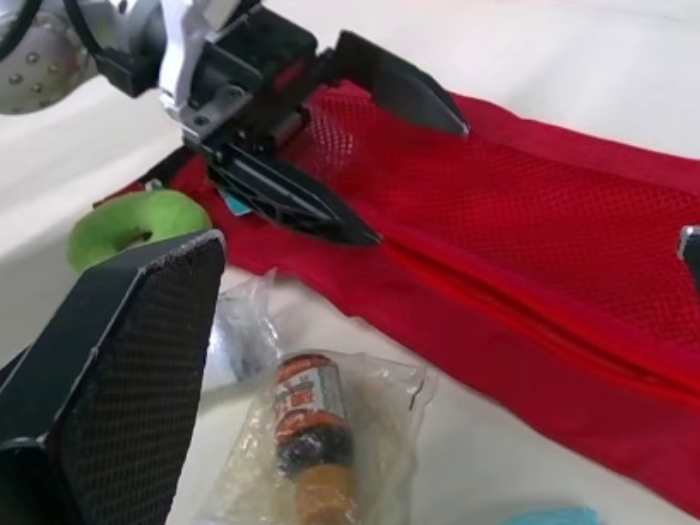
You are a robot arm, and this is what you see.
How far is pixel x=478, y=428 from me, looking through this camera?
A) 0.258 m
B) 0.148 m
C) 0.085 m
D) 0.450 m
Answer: A) 0.258 m
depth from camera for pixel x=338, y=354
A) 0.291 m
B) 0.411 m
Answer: A) 0.291 m
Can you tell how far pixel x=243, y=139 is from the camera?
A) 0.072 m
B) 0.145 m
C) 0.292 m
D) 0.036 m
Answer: C) 0.292 m
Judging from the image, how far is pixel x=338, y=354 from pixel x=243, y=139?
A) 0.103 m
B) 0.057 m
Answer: A) 0.103 m
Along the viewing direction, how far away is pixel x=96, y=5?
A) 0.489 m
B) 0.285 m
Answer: B) 0.285 m
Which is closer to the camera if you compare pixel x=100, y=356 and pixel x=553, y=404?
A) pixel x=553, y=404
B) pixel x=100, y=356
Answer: B) pixel x=100, y=356
